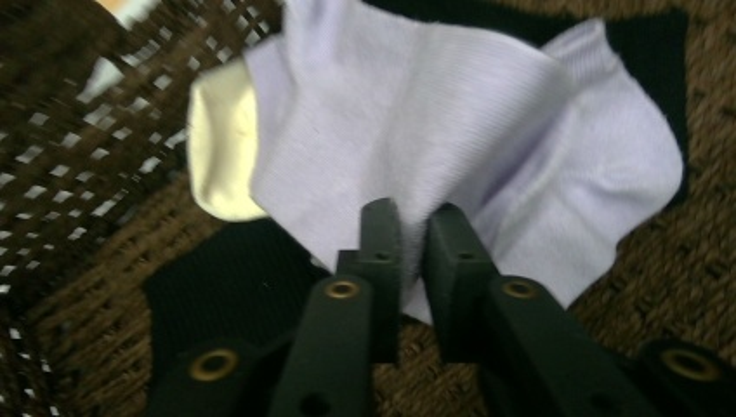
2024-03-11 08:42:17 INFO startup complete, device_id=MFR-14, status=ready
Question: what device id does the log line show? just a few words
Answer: device id MFR-14

Question: is the point at (634, 136) closer than 7cm to the camera
Answer: no

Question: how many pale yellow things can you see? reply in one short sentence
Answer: there is one pale yellow thing.

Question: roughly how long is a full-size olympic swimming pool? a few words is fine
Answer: 50 metres long

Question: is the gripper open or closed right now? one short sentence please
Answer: it's closed, pinching some pale purple fabric.

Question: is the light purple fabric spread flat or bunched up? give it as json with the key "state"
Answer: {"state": "bunched up"}

